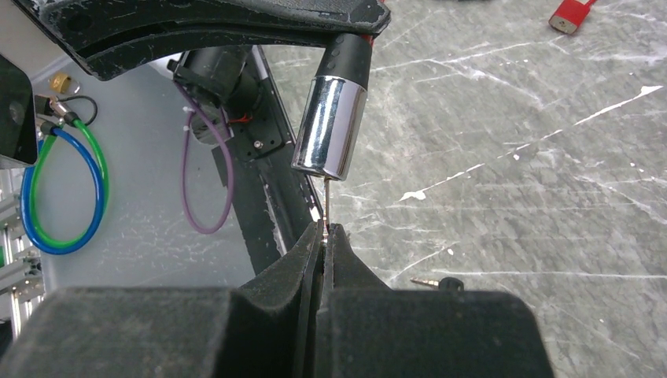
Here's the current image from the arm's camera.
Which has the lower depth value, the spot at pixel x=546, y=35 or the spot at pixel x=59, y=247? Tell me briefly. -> The spot at pixel x=546, y=35 is in front.
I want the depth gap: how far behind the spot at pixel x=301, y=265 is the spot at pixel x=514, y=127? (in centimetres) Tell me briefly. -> Depth difference is 33.3 centimetres.
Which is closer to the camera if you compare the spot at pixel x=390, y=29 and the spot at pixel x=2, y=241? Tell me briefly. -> The spot at pixel x=390, y=29 sits closer.
